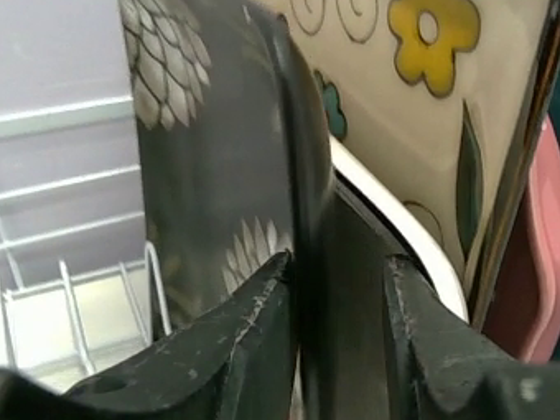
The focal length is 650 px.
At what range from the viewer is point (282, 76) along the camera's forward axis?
0.428 ft

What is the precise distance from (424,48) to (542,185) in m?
0.053

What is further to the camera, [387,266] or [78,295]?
[78,295]

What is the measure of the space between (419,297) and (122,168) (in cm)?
28.1

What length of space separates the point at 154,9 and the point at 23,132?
0.164m

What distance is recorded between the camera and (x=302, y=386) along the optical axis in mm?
142

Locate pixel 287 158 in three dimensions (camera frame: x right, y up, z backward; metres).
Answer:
(0.002, 0.011, -0.133)

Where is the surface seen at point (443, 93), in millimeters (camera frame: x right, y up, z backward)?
(47, 33, -179)

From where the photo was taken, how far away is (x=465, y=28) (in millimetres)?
165

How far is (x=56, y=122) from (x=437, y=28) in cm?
22.9

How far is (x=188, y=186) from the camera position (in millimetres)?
213

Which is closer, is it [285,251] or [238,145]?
[285,251]

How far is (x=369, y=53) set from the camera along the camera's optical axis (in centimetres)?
21.7

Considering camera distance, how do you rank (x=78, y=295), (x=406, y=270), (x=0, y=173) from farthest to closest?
(x=78, y=295)
(x=0, y=173)
(x=406, y=270)

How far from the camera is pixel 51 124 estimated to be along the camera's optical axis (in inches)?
13.55

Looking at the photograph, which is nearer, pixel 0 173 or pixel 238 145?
pixel 238 145

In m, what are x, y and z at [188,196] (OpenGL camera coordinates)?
(-0.029, 0.004, -0.216)

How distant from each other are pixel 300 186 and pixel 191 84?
0.069m

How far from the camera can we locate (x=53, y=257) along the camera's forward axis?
0.374 m

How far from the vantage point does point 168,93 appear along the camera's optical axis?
0.210 m

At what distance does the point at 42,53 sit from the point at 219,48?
196 mm

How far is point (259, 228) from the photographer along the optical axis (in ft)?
0.521

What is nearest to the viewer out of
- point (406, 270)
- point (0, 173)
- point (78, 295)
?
point (406, 270)
